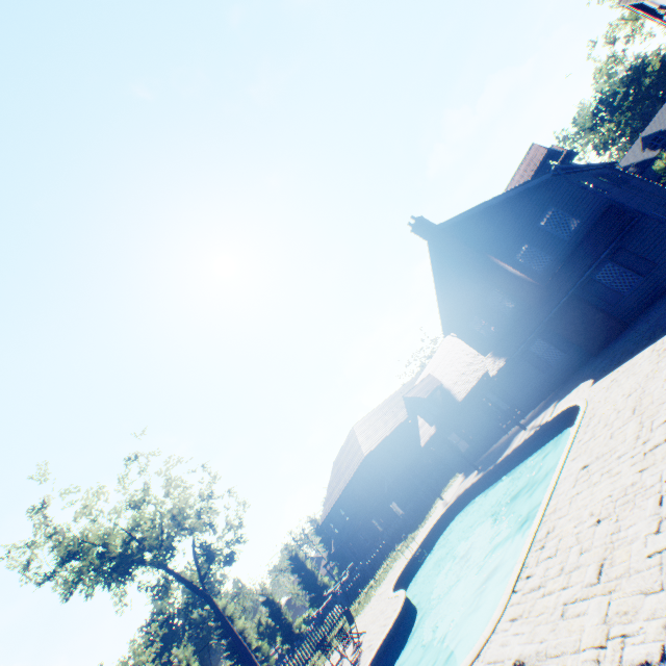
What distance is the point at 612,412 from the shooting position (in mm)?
9422

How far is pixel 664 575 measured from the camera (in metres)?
4.12

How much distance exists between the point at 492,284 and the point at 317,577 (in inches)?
1907

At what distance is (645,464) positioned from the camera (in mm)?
6207

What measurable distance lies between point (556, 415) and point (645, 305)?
21.8 ft

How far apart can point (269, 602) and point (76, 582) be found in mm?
26793

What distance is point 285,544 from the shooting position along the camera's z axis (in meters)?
50.0

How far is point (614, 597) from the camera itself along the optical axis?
4523 millimetres

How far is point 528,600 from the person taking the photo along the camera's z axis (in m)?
6.14

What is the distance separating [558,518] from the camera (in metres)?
7.50

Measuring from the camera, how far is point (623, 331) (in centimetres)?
1559

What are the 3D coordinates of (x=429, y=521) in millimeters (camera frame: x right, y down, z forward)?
(6377, 12514, 22062)

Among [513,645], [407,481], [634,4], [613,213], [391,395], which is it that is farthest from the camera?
[391,395]

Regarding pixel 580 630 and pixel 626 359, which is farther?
pixel 626 359

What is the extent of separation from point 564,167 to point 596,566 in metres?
18.0

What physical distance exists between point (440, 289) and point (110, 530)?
112ft

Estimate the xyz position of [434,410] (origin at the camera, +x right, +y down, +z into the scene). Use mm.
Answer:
(9212, 7039, 30234)

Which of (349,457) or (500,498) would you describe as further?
(349,457)

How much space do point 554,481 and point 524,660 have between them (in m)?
5.26

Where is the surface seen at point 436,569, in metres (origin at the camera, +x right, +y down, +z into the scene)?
(5.71, 13.05, 18.36)

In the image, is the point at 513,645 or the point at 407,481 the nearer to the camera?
the point at 513,645

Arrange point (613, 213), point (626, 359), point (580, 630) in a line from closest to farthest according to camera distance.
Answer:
point (580, 630) < point (626, 359) < point (613, 213)

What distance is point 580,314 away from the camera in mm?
16562
